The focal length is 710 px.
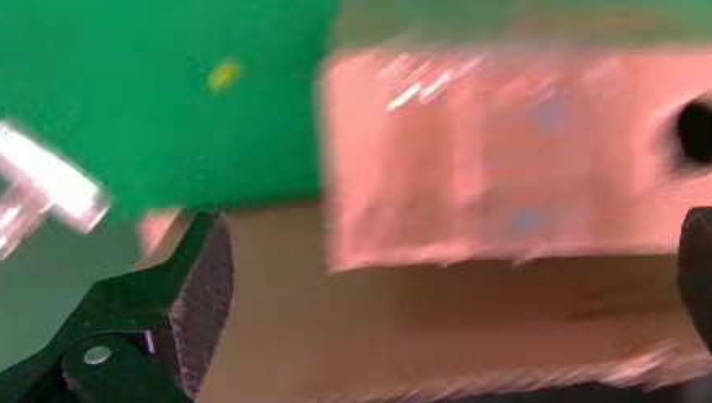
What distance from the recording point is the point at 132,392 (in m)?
0.096

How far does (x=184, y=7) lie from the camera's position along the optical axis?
14.36 inches

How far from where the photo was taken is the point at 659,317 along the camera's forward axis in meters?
0.253

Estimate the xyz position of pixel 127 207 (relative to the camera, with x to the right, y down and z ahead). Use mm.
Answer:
(-128, 3, 413)

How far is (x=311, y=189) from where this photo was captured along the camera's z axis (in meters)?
0.397

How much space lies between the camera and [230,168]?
1.302 ft

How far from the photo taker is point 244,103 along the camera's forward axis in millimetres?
382

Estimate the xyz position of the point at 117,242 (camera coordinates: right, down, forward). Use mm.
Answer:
(-137, 24, 425)

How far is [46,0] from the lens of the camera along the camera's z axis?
0.371m

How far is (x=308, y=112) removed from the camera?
380 mm

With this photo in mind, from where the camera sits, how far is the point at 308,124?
382 millimetres

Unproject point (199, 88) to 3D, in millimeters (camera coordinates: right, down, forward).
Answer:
(-82, -60, 381)
